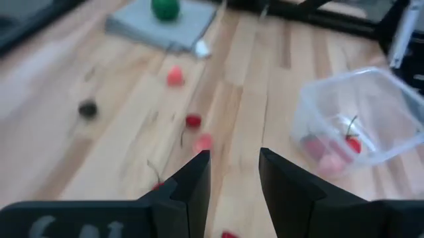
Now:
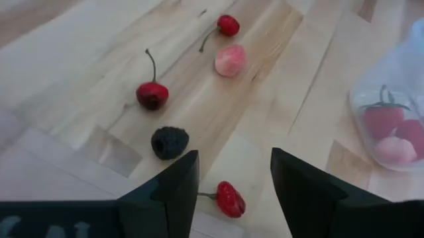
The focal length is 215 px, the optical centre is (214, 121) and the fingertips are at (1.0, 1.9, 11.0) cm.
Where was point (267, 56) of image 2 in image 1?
[226, 129]
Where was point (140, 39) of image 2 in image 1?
[140, 154]
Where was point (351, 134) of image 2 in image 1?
[301, 160]
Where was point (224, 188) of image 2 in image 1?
[226, 234]
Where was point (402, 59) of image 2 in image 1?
[306, 108]
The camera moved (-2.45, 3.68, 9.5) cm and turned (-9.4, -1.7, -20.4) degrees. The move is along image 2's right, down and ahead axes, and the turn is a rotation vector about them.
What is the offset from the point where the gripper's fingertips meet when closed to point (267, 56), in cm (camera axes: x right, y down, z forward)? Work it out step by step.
In image 1: (226, 129)
Lens distortion: small
Without the rotation = (226, 129) rotated by (9.4, 1.7, 20.4) degrees = (235, 99)
Disparity in y = 99 - 56 = 43 px
Pixels from centre = 99 - 121 = -22 px
Depth = (focal length · move down - pixels from centre · move ahead) / disparity = (215 · 3.68 - (-22) · 9.5) / 43 = (791.2 - (-209)) / 43 = 1000.2 / 43 = 23.3 cm
Right of the camera = (x - centre x) · depth / focal length = (267 - 214) · 23.3 / 215 = 5.7 cm
Down from the camera = (y - centre y) · depth / focal length = (56 - 121) · 23.3 / 215 = -7.0 cm
From the fingertips = (right, down, depth) - fingertips = (5.7, -7.0, 23.3) - (1.0, 1.9, 11.0) = (4.7, -8.9, 12.3) cm
Between the fingers? no
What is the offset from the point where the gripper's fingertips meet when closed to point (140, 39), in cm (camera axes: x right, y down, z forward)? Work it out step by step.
In image 1: (140, 154)
Lens distortion: small
Without the rotation = (140, 154) rotated by (9.4, 1.7, 20.4) degrees = (146, 93)
Disparity in y = 93 - 39 = 54 px
Pixels from centre = 93 - 121 = -28 px
Depth = (focal length · move down - pixels from centre · move ahead) / disparity = (215 · 3.68 - (-28) · 9.5) / 54 = (791.2 - (-266)) / 54 = 1057.2 / 54 = 19.6 cm
Right of the camera = (x - centre x) · depth / focal length = (140 - 214) · 19.6 / 215 = -6.7 cm
Down from the camera = (y - centre y) · depth / focal length = (39 - 121) · 19.6 / 215 = -7.5 cm
From the fingertips = (right, down, depth) - fingertips = (-6.7, -7.5, 19.6) - (1.0, 1.9, 11.0) = (-7.7, -9.4, 8.6) cm
Between the fingers? no
